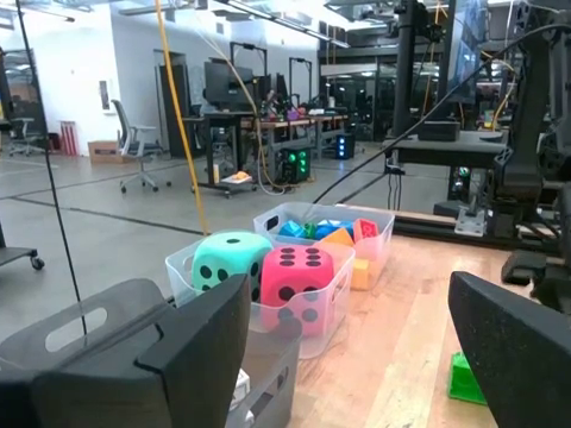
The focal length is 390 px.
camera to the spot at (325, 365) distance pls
Approximately 15.3 inches.
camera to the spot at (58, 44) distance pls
Approximately 227.1 inches.
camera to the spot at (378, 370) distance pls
Approximately 14.9 inches.
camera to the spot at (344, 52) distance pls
Approximately 203.1 inches.
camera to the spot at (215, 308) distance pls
Approximately 3.2 inches.
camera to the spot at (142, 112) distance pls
Approximately 232.7 inches.
